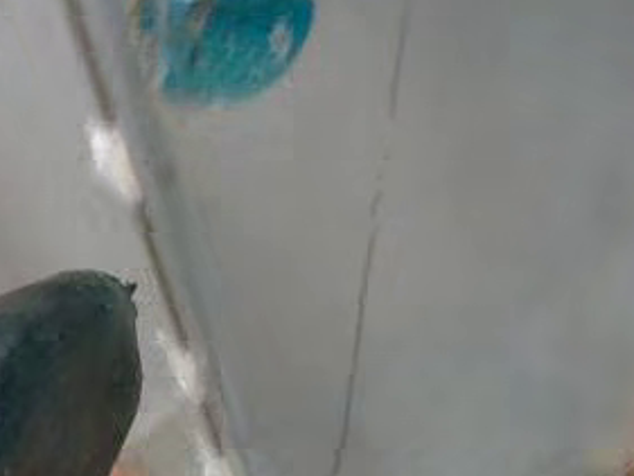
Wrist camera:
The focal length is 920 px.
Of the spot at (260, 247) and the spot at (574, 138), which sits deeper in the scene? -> From the camera's viewpoint, the farther of the spot at (260, 247) and the spot at (574, 138) is the spot at (574, 138).
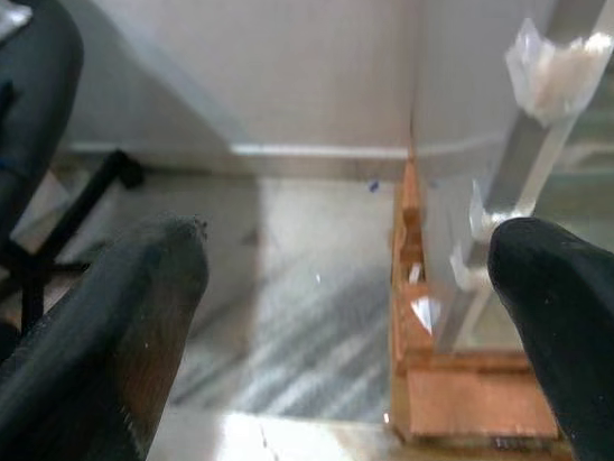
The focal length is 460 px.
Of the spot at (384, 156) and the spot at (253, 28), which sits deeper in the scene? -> From the camera's viewpoint, the farther of the spot at (384, 156) and the spot at (253, 28) is the spot at (384, 156).
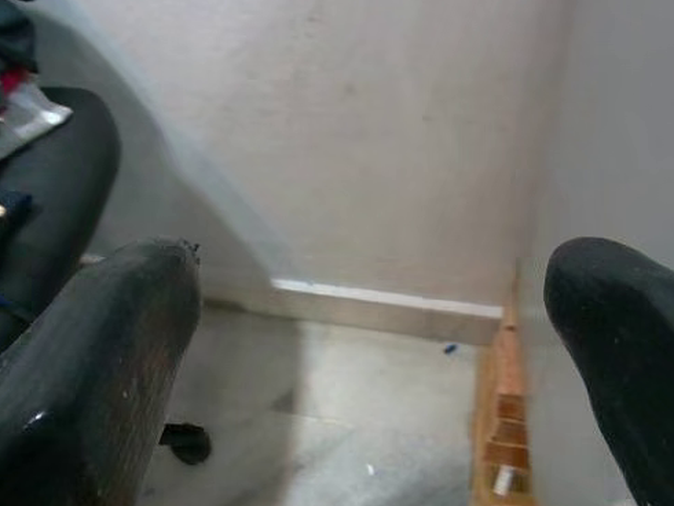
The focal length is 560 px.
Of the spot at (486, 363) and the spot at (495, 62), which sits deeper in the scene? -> From the camera's viewpoint, the farther of the spot at (486, 363) and the spot at (495, 62) is the spot at (486, 363).
